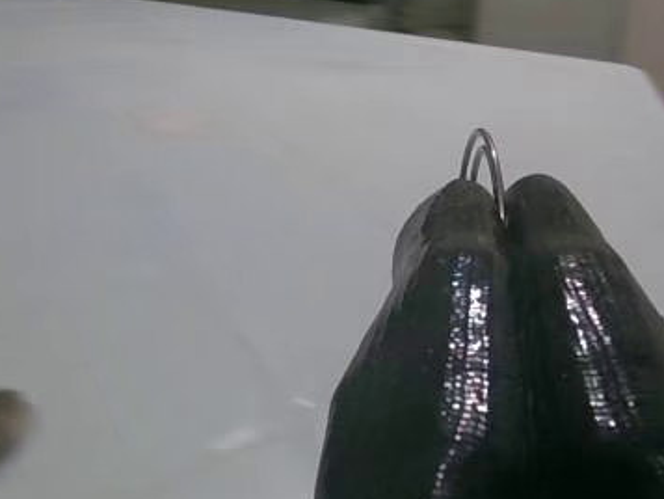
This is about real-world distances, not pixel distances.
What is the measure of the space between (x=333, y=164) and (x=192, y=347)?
0.19m

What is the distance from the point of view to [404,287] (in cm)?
7.4

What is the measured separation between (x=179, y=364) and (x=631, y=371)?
0.753 feet

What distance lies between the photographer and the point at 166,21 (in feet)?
2.83

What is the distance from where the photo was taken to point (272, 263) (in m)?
0.34

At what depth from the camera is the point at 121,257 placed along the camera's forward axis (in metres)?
0.34

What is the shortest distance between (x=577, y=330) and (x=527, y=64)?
2.369 ft

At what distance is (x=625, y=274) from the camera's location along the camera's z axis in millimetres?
70

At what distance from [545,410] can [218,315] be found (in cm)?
24.7

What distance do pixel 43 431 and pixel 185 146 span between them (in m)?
0.24

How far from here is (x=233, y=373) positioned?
0.27m

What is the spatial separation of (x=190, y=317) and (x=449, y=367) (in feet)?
0.81

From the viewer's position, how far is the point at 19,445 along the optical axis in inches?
9.39

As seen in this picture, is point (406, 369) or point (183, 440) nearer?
point (406, 369)

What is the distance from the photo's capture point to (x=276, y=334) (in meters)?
0.29

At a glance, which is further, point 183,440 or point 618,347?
point 183,440

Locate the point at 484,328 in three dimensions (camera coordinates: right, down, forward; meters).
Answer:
(0.014, 0.007, 0.066)

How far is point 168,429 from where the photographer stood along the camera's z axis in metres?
0.25

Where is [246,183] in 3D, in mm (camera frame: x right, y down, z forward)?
(-46, -36, 411)

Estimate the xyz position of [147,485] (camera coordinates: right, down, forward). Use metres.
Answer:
(-0.051, 0.066, 0.228)
